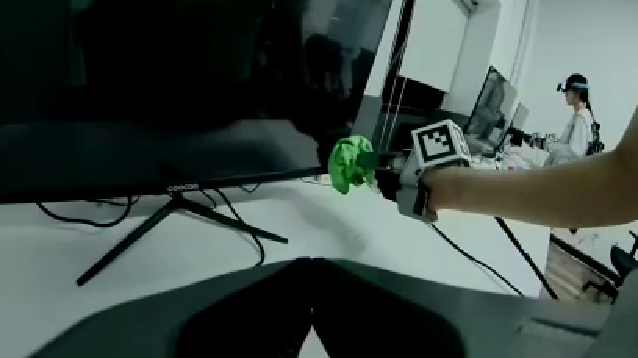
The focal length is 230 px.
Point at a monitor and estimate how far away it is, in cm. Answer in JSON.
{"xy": [154, 46], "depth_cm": 22.0}
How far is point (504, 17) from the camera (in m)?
1.272
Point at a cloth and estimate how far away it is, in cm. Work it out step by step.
Position in the image: (354, 163)
Edge pixels: (354, 135), (354, 186)
Size in the image = 186 - 135 = 51 px
True size: about 10.4 cm
Depth = focal length * true size / size in the image = 230 * 10.4 / 51 = 46.9 cm
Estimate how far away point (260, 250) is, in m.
0.375
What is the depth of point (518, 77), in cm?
187.1
